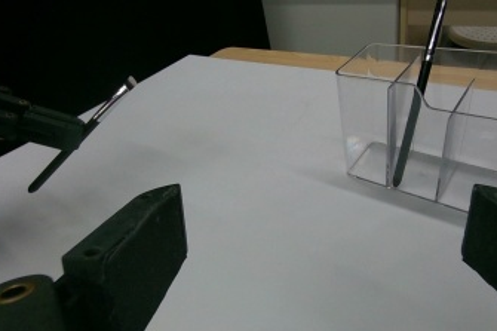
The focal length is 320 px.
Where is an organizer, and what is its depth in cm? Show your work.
Pixel: (479, 100)
Edges: (436, 200), (446, 49)
Span in the image = sqrt((446 - 436)**2 + (200 - 49)**2) = 151 px
True span ~ 11.5 cm
Depth = focal length * true span / span in the image = 320 * 11.5 / 151 = 24.4 cm
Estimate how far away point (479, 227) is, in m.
0.090
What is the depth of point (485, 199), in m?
0.087
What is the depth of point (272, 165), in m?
0.333
